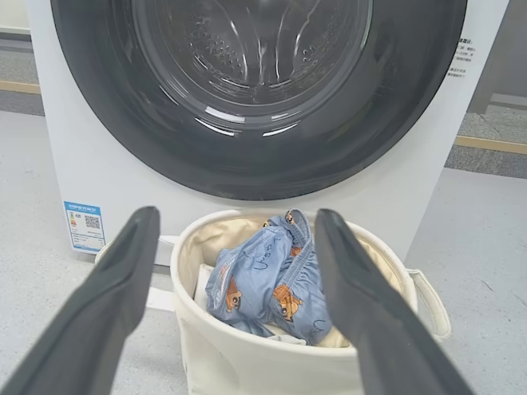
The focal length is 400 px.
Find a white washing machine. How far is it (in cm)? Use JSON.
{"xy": [76, 139], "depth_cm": 62.6}
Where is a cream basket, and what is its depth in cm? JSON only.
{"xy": [267, 393], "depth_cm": 47.9}
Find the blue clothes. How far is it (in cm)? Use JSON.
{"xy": [263, 282], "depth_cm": 50.2}
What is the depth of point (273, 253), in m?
0.525
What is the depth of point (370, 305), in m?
0.070
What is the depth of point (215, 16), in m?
0.523
